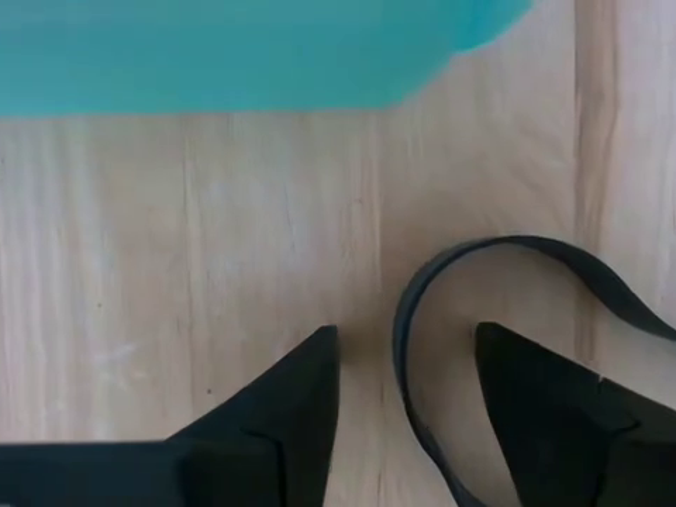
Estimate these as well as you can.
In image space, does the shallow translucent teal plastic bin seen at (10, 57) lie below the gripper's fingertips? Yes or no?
No.
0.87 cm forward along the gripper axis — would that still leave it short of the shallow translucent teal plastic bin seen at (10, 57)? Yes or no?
Yes
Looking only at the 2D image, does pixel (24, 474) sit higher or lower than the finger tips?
Pixel (24, 474) is lower in the 2D image.
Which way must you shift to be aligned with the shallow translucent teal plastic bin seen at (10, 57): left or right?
My answer: left.
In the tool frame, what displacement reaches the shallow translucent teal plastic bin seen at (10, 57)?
Move the gripper 9.4 cm to the left, 6.4 cm up and 2.1 cm forward.
